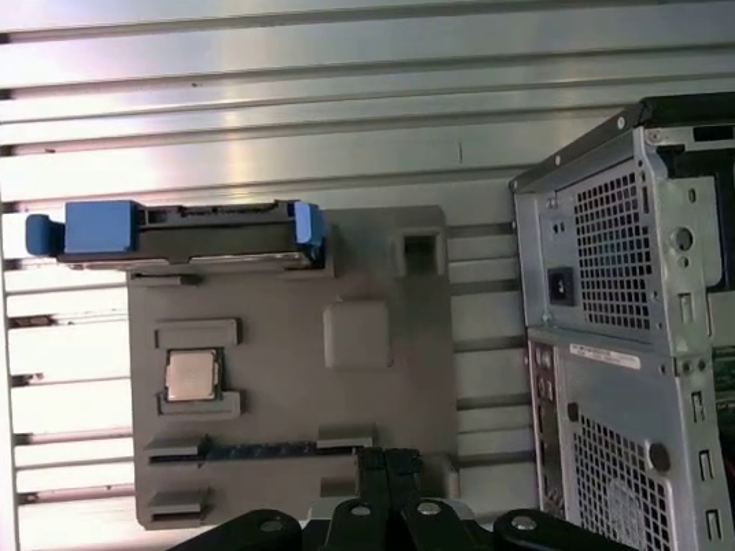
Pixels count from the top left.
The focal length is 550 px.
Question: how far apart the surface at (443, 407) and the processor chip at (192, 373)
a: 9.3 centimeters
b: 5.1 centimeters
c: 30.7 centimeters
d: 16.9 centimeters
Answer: d

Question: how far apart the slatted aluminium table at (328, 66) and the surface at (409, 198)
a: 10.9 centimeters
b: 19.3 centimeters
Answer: a

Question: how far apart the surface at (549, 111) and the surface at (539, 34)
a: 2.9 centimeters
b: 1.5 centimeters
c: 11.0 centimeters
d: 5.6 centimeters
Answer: d

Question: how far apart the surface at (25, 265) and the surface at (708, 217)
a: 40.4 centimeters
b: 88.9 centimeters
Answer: a

